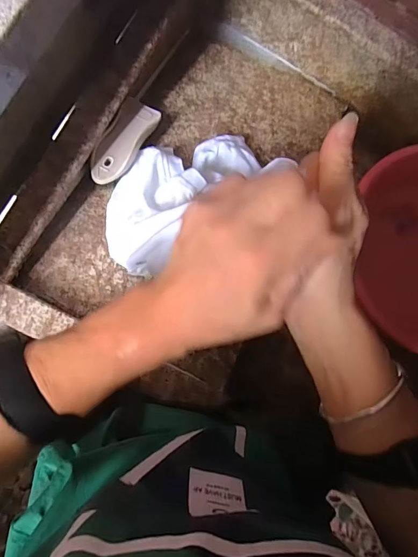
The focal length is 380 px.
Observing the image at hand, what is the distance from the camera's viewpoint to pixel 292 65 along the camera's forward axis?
0.66 meters

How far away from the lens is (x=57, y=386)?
0.22m

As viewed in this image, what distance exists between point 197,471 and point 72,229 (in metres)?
0.34

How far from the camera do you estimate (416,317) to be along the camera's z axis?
67.6 centimetres

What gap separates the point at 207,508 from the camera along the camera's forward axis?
10.11 inches

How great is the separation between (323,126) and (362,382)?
535 mm

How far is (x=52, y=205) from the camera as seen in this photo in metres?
0.45

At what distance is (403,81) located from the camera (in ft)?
1.94

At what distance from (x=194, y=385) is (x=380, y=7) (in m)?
0.57

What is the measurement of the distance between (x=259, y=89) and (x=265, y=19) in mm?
102

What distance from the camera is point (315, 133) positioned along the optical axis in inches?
25.15

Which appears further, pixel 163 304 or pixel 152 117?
pixel 152 117

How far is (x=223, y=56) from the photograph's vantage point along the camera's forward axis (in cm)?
63.9

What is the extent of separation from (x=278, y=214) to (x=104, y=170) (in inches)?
14.60

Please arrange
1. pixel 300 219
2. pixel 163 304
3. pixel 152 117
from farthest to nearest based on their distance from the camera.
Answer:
pixel 152 117 > pixel 163 304 > pixel 300 219

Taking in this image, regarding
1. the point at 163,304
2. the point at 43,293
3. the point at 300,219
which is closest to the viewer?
the point at 300,219

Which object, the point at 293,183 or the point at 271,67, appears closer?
the point at 293,183

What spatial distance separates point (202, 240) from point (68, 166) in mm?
326

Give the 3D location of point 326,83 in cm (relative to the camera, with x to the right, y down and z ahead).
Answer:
(20.5, -33.8, 66.0)

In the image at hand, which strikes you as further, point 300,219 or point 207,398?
point 207,398

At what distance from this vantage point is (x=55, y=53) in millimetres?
467

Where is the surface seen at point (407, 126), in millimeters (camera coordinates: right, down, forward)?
(345, -265, 661)

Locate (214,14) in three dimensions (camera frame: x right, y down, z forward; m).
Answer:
(0.008, -0.427, 0.614)
